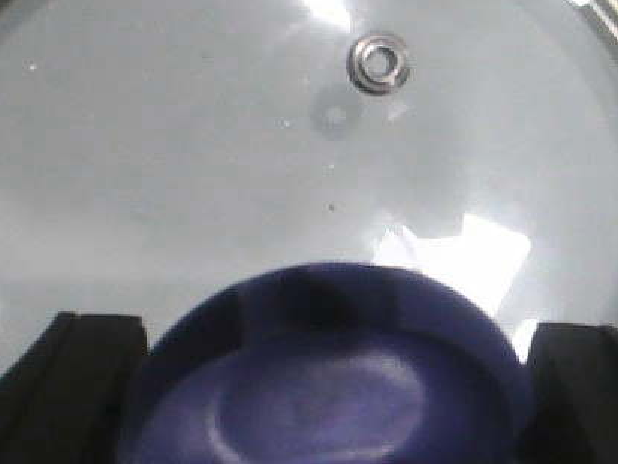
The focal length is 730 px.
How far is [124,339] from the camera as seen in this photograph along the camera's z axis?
3.95 inches

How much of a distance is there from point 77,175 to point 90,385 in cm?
6.9

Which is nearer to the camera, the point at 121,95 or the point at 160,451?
the point at 160,451

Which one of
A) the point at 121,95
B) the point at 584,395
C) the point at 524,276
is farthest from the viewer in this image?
the point at 524,276

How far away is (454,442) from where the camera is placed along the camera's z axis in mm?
111

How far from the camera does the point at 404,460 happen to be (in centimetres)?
11.3

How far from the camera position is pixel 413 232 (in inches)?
6.35

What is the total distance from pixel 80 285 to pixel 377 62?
7.8cm

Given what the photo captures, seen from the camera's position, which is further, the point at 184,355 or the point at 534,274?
the point at 534,274

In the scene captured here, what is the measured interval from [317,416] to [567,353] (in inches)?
1.44

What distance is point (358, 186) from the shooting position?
6.15 inches

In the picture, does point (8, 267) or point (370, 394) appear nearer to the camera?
point (370, 394)

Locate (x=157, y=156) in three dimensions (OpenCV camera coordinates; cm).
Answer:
(-3.1, -1.5, 14.9)

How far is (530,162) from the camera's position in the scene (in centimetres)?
15.8

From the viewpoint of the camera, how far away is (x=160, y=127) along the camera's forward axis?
0.483ft

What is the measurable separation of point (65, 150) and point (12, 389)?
0.228 ft

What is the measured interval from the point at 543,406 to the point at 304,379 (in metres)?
0.03

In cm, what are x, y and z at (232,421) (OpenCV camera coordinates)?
(-1.1, 2.7, 10.7)

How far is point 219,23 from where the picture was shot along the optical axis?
0.14 m

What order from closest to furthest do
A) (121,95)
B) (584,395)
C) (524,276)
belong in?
(584,395) < (121,95) < (524,276)

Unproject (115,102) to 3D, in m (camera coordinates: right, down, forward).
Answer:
(-0.038, -0.025, 0.145)

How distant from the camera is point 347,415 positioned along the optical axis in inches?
4.31
